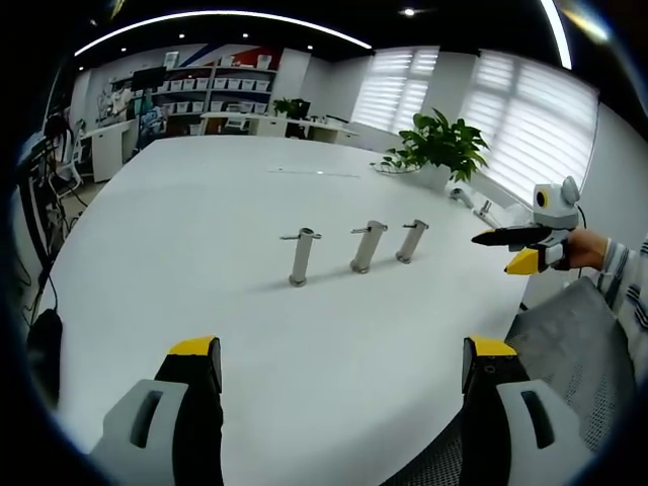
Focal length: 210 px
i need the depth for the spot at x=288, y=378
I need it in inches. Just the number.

5.4

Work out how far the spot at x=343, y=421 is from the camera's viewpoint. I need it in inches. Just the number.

4.7

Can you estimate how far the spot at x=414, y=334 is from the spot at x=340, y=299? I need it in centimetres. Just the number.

8.9

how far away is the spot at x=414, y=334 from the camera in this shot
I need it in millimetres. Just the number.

204

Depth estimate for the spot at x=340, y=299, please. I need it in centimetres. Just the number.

22.3

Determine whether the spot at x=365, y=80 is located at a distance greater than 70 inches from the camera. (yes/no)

yes

